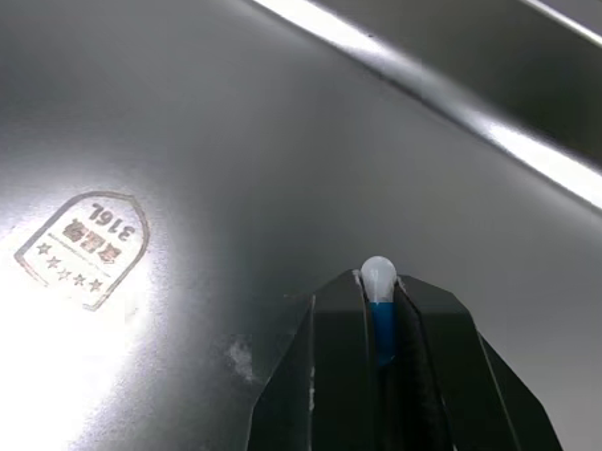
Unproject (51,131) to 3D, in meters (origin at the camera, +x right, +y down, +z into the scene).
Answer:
(-0.054, -0.020, 0.116)

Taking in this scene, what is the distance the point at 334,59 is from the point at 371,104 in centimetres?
1.5

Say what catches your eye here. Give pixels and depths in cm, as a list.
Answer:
- smooth blue-white capsule (377, 279): 10.1 cm

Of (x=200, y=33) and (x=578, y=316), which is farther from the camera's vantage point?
(x=200, y=33)

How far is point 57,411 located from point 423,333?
67 mm

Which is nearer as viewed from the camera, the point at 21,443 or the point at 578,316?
the point at 21,443

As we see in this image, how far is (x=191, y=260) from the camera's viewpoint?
107 millimetres

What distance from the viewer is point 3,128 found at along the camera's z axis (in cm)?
11.5

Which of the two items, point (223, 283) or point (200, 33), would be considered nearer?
point (223, 283)

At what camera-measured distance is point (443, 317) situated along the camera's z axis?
0.07 metres

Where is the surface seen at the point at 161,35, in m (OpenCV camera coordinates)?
(-0.034, -0.046, 0.130)

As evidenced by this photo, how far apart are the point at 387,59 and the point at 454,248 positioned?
0.05 m

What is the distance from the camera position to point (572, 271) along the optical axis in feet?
0.38

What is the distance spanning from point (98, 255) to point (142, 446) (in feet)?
0.12

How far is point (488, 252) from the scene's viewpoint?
11.5cm

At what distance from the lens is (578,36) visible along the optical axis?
10.8cm

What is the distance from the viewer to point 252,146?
0.393 ft

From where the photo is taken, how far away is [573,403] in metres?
0.10
